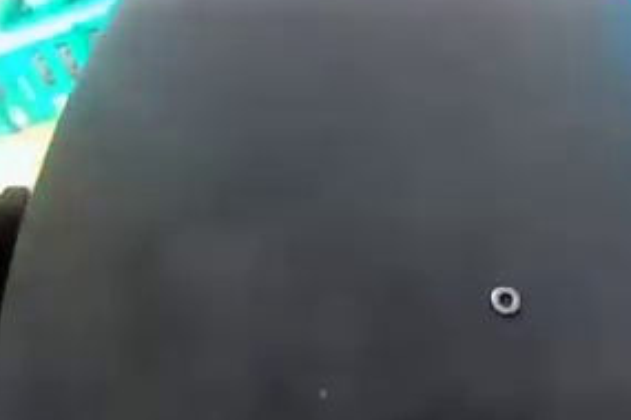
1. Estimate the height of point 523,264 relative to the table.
0 millimeters
